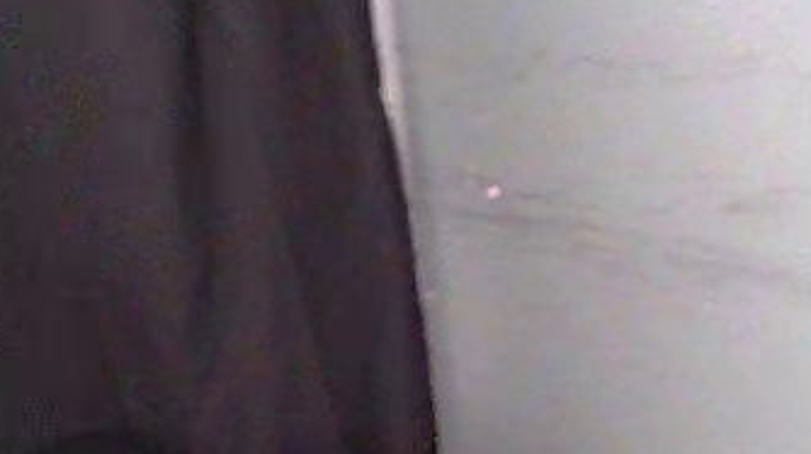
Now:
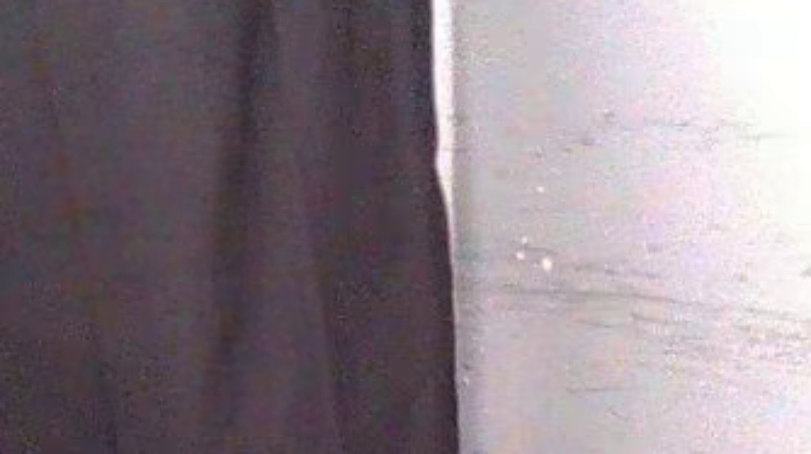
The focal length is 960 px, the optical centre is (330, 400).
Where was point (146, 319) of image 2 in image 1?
[125, 276]
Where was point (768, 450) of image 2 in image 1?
[699, 365]
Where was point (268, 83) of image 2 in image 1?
[211, 39]
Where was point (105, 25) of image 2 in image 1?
[44, 8]
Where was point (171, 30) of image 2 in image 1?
[109, 2]
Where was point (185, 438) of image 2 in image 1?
[176, 377]
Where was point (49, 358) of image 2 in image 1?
[41, 323]
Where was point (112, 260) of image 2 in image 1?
[86, 228]
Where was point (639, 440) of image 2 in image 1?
[588, 354]
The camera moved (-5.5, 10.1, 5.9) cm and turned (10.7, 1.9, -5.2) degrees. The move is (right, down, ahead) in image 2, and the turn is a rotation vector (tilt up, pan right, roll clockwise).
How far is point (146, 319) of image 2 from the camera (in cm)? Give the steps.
Same point in image 1: (125, 276)
Lens distortion: small
Corrected for the turn = (125, 276) rotated by (-10.7, -1.9, 5.2) degrees = (97, 436)
Disparity in y = 436 - 319 = 117 px
Pixels from centre = 436 - 400 = 36 px
Depth = (focal length · move down - pixels from centre · move ahead) / disparity = (960 · 10.1 - 36 · 5.9) / 117 = (9696 - 212.4) / 117 = 9483.6 / 117 = 81.1 cm
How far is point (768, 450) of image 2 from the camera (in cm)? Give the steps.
Same point in image 1: (699, 365)
Lens distortion: small
Corrected for the turn = (699, 365) rotated by (-10.7, -1.9, 5.2) degrees = (661, 577)
Disparity in y = 577 - 450 = 127 px
Pixels from centre = 577 - 400 = 177 px
Depth = (focal length · move down - pixels from centre · move ahead) / disparity = (960 · 10.1 - 177 · 5.9) / 127 = (9696 - 1044.3) / 127 = 8651.7 / 127 = 68.1 cm
